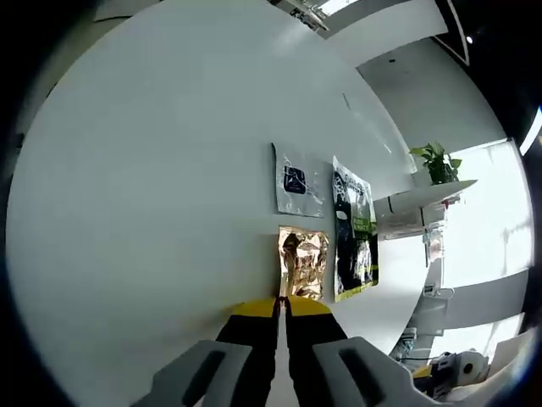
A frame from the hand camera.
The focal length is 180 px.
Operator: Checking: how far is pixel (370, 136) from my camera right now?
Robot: 0.355 m
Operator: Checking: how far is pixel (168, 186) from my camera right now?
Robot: 0.088 m
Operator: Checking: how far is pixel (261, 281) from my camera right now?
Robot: 0.115 m
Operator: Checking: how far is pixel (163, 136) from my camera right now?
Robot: 0.088 m
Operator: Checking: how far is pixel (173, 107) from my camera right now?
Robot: 0.093 m
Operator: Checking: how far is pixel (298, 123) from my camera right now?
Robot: 0.176 m
